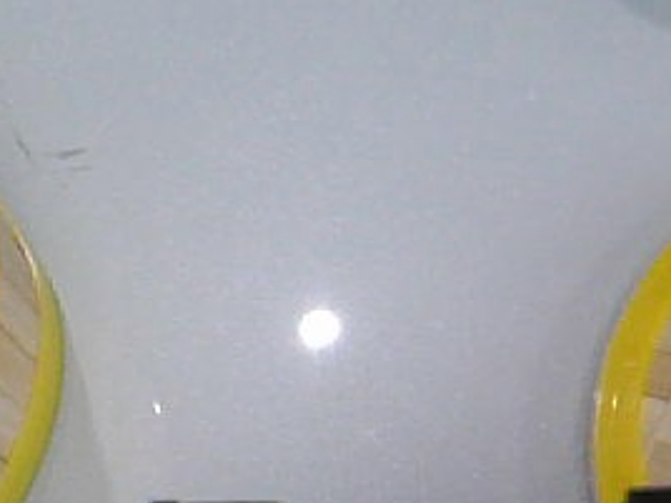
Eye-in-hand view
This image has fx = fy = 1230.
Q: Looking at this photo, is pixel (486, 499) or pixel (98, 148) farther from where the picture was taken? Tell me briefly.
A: Ranking pixel (486, 499) and pixel (98, 148) by depth, the farther comes out as pixel (98, 148).
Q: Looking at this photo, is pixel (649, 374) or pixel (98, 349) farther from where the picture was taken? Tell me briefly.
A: Ranking pixel (649, 374) and pixel (98, 349) by depth, the farther comes out as pixel (98, 349).
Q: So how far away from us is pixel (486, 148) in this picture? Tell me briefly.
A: Pixel (486, 148) sits 457 millimeters from the camera.
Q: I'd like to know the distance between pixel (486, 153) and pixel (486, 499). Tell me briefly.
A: The vector from pixel (486, 153) to pixel (486, 499) has a length of 135 millimeters.
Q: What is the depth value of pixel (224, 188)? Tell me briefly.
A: Pixel (224, 188) lies at roughly 471 millimeters from the camera.
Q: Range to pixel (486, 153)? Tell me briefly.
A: Relative to the camera, pixel (486, 153) sits at a depth of 456 millimeters.
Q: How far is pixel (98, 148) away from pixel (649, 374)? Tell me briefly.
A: Pixel (649, 374) lies at a distance from pixel (98, 148) of about 238 millimeters.
